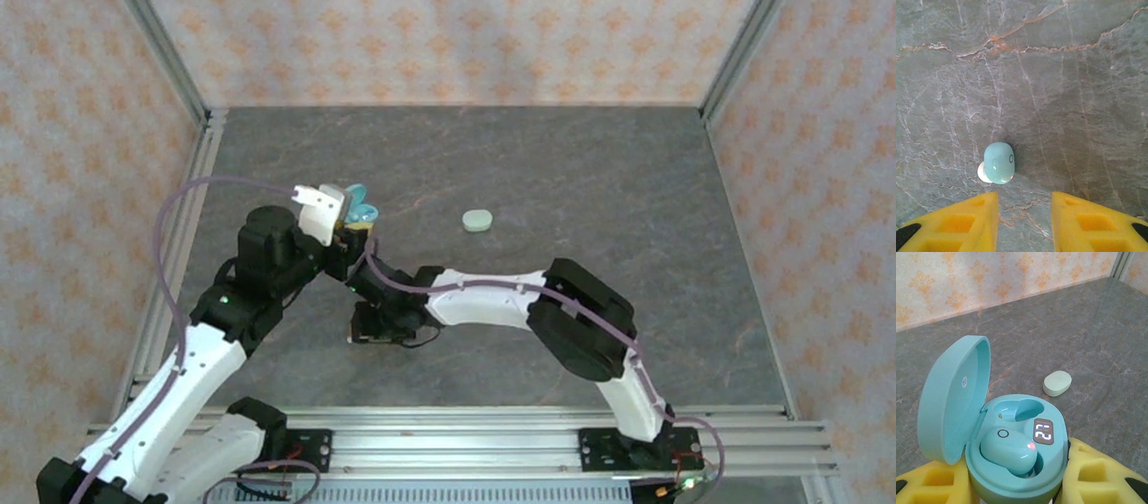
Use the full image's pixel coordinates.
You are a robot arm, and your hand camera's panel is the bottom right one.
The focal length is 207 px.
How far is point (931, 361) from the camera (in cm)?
45.1
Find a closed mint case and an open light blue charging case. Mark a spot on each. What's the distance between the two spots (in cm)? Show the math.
Closed mint case: pixel (1057, 383), depth ≈ 39.4 cm
Open light blue charging case: pixel (960, 404), depth ≈ 8.9 cm
Offset across the image ≈ 10.8 cm
Depth offset = 39.4 − 8.9 = 30.5 cm
Total distance = √(offset across the image² + depth offset²) = √(10.8² + 30.5²) = 32.4 cm
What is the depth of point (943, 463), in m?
0.072
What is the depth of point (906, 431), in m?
0.345
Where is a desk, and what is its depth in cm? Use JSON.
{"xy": [1110, 330], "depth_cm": 55.1}
